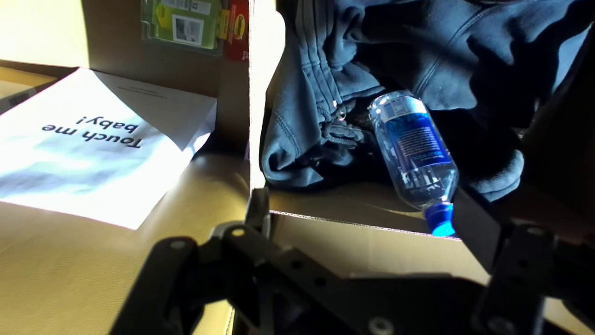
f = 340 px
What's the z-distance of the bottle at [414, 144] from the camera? 36.8 centimeters
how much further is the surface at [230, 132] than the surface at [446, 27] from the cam 25.9 centimeters
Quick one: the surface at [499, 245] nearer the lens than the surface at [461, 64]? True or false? true
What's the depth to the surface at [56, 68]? 57.4 centimeters
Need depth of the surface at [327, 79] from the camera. 42.0 centimeters
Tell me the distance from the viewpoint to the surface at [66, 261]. 32.1 centimeters
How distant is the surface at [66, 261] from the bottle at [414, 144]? 36.5 centimeters
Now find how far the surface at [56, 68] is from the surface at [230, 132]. 30.8 centimeters
